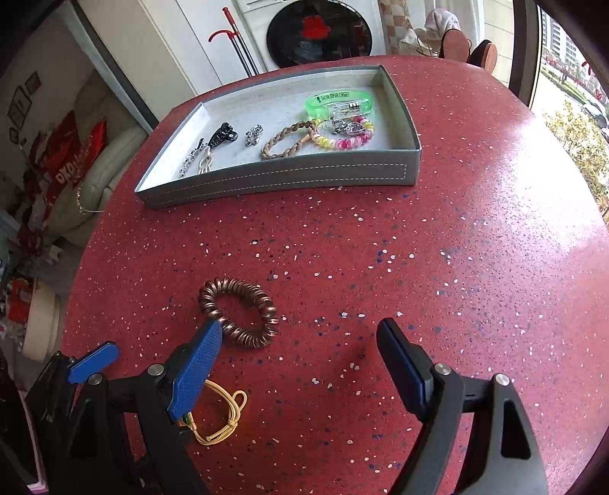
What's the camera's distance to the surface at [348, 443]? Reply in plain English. Estimated at 10.1 centimetres.
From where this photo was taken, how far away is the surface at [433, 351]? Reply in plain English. Estimated at 11.2 centimetres.
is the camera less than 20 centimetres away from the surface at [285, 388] Yes
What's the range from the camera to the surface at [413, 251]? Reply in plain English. It's roughly 14.2 centimetres from the lens.
